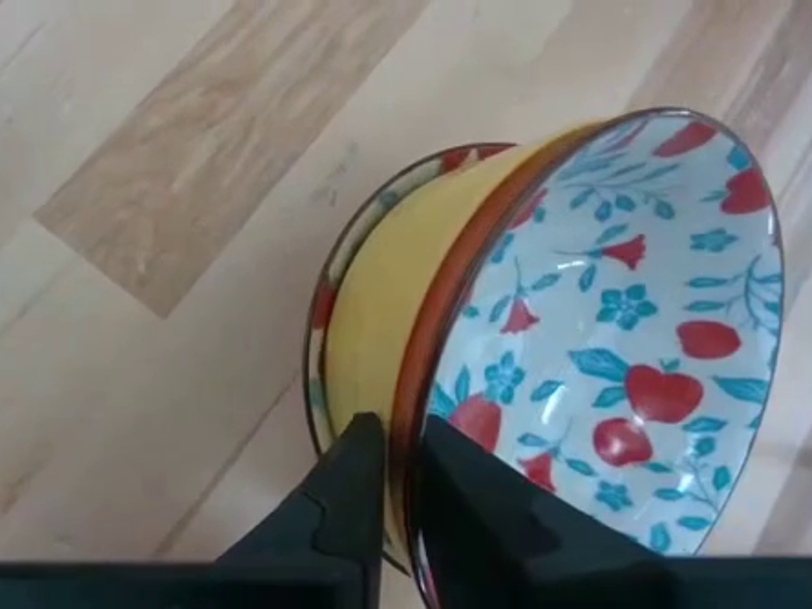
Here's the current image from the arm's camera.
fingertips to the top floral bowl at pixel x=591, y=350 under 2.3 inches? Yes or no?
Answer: no
